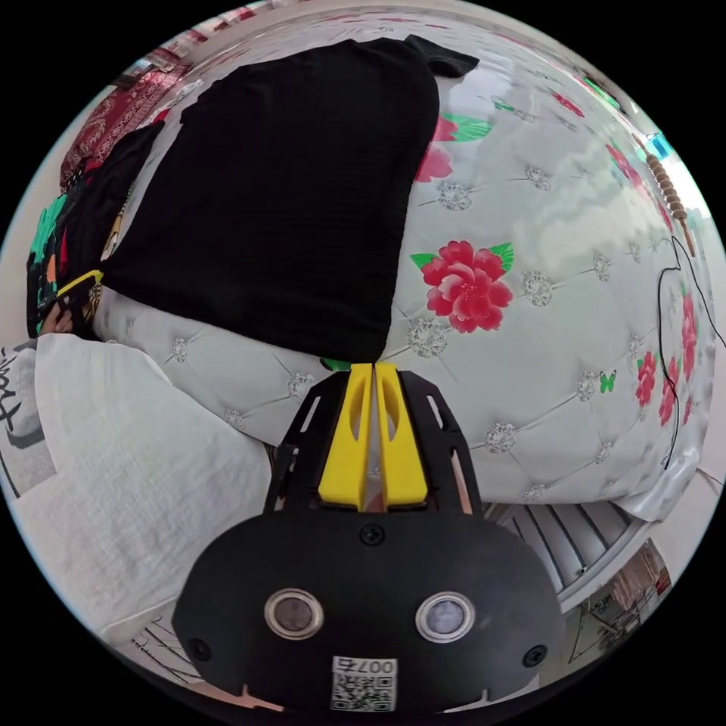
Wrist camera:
farther of the spot at [231, 416] and the tufted white floral bed cover located at [544, 333]: spot at [231, 416]
range to the spot at [507, 456] (cm): 21.5
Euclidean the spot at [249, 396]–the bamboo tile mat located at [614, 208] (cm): no bamboo tile mat visible
